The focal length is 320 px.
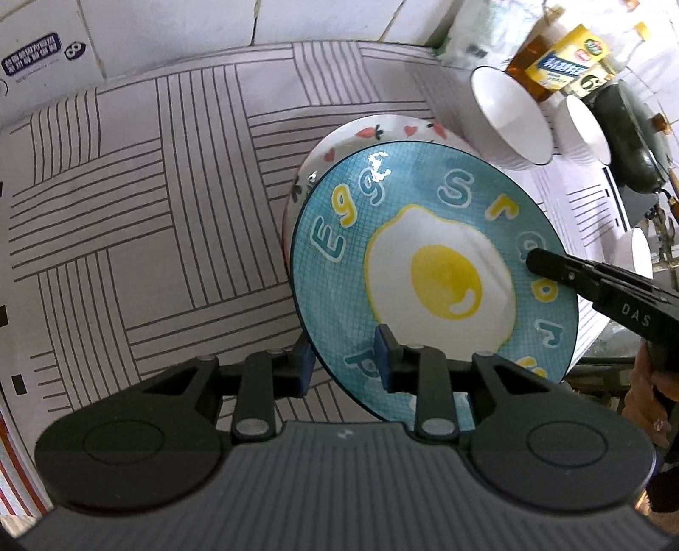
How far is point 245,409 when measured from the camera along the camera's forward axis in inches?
2.58

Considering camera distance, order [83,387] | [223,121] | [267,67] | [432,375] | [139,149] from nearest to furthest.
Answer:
1. [432,375]
2. [83,387]
3. [139,149]
4. [223,121]
5. [267,67]

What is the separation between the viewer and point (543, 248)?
0.201 meters

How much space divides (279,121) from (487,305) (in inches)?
8.39

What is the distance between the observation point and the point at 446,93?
1.023 feet

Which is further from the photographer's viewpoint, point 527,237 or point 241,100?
point 241,100

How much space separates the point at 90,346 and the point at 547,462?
9.90 inches

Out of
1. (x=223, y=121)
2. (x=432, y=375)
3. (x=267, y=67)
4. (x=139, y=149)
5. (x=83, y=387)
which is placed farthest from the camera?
(x=267, y=67)

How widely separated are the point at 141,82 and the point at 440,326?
314 millimetres

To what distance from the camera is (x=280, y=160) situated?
0.769ft

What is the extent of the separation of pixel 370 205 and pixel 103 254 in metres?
0.191

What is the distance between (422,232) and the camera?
0.205 meters

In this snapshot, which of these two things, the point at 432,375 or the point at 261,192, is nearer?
the point at 432,375

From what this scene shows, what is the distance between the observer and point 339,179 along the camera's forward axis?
0.589ft

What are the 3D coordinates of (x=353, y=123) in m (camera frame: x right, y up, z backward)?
(0.008, 0.101, -0.215)

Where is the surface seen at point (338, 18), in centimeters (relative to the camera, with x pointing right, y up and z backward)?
(-0.4, 25.1, -25.4)

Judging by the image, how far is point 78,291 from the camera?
16.8 centimetres

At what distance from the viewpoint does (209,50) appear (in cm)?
23.5

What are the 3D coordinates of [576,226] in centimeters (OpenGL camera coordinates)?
(32.4, 4.9, -34.7)

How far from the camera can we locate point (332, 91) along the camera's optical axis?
0.860ft

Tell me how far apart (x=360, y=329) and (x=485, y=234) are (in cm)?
12.2

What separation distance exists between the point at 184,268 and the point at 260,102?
15.0 centimetres

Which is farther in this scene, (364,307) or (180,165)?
(180,165)
